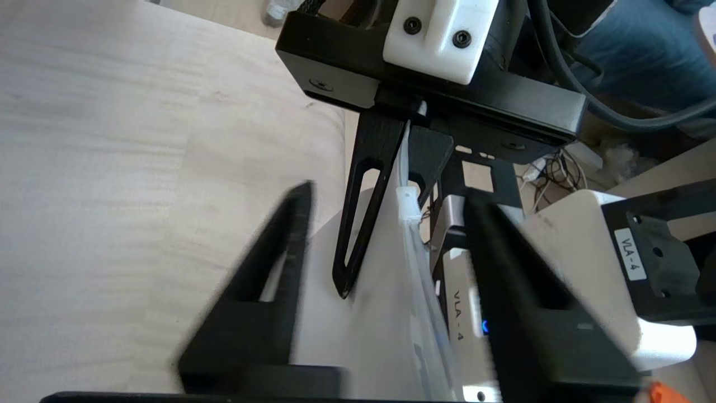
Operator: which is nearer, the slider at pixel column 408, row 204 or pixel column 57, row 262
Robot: The slider at pixel column 408, row 204 is nearer the lens.
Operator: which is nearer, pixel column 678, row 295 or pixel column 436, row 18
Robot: Pixel column 436, row 18 is nearer the lens.
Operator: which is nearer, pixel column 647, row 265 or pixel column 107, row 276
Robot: Pixel column 107, row 276 is nearer the lens.
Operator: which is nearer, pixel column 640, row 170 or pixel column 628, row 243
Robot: Pixel column 628, row 243 is nearer the lens.
